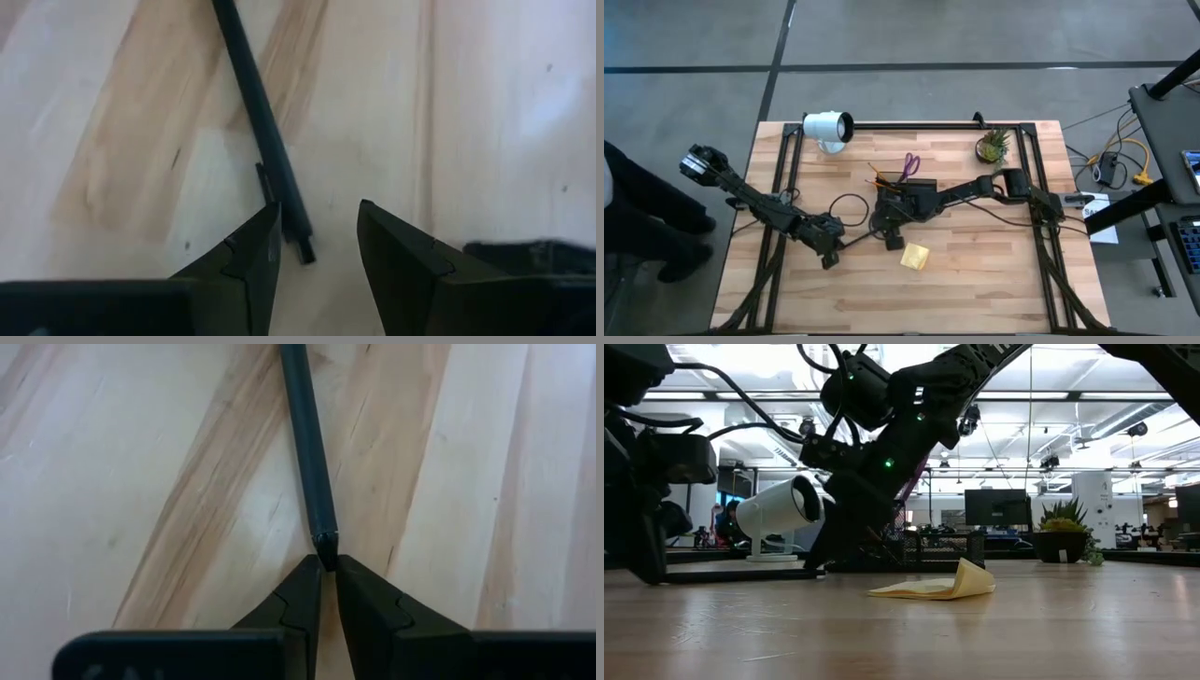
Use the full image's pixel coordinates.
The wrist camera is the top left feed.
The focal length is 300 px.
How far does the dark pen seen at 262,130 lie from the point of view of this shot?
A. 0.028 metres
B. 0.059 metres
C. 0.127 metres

C

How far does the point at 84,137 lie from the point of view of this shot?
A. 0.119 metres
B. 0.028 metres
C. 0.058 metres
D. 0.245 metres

A

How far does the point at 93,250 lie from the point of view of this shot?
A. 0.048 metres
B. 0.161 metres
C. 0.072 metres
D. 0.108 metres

D

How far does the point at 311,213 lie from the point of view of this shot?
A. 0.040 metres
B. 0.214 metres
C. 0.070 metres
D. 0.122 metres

D

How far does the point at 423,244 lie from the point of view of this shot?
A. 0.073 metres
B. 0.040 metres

A

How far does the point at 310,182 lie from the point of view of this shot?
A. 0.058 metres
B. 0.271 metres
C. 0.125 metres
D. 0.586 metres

C

